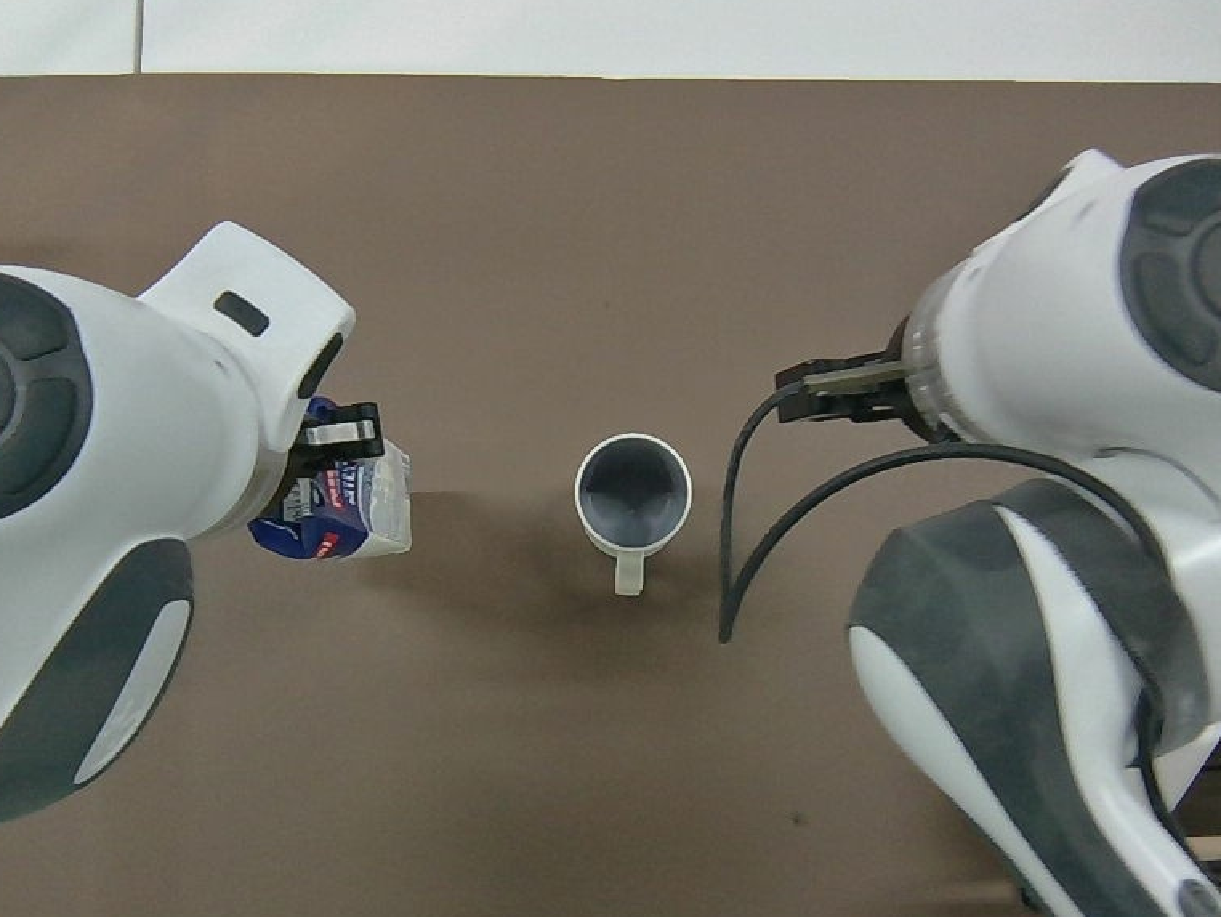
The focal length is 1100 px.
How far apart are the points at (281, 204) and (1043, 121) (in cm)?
62.1
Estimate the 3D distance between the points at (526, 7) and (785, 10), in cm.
21.5
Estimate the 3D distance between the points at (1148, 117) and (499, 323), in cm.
55.1
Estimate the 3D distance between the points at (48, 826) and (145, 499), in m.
0.604
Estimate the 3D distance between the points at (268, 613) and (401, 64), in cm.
45.7
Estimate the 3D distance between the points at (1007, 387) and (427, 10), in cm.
72.0
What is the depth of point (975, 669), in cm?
32.7
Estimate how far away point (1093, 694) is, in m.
0.329
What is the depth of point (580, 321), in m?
0.879
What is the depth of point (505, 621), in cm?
84.9
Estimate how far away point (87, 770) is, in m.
0.368
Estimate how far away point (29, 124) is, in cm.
89.0
